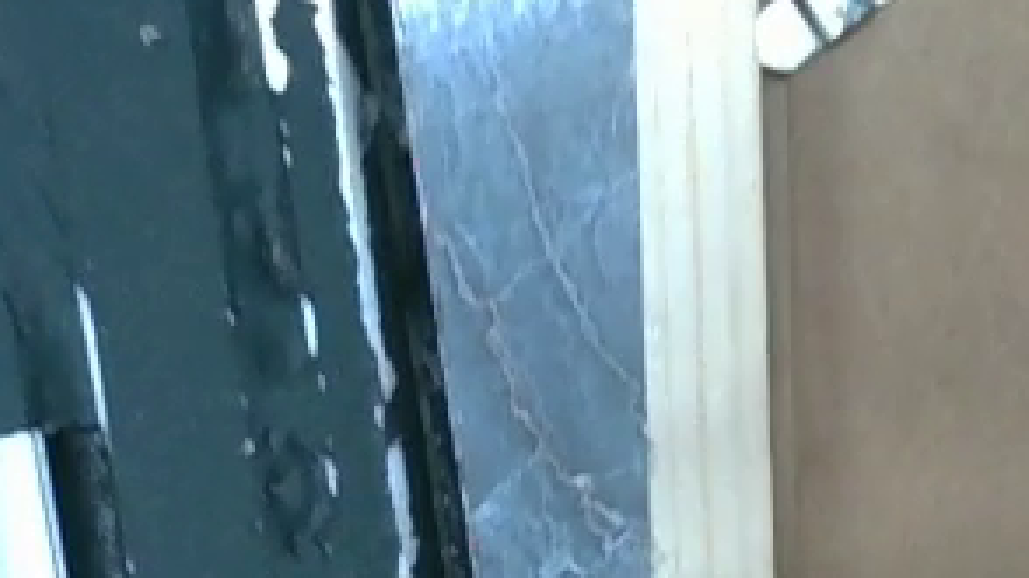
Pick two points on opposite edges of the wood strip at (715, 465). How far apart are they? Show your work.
Real span ≈ 1.5 cm
Endpoints: (653, 467), (772, 464)
Span in the image = sqrt((772 - 653)^2 + (467 - 464)^2) = 119 px
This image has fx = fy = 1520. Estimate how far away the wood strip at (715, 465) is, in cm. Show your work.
Distance from the camera = focal length * real span / span in the image = 1520 * 1.5 / 119 = 19.2 cm
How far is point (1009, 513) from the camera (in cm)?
19.3
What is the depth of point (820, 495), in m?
0.194
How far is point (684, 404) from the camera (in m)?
0.185
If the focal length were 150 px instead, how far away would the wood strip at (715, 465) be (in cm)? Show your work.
Distance from the camera = focal length * real span / span in the image = 150 * 1.5 / 119 = 1.9 cm
